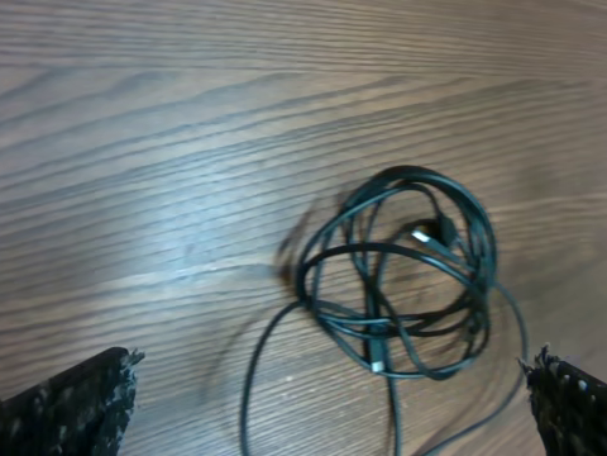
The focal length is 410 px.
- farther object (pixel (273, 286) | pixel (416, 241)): Pixel (416, 241).
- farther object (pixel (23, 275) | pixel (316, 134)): Pixel (316, 134).
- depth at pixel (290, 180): 28 centimeters.
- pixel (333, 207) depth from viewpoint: 30 centimeters.
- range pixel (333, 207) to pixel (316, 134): 5 centimeters.
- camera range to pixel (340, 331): 29 centimeters.
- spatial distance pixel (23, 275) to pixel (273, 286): 14 centimeters.
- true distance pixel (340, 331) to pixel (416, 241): 10 centimeters.
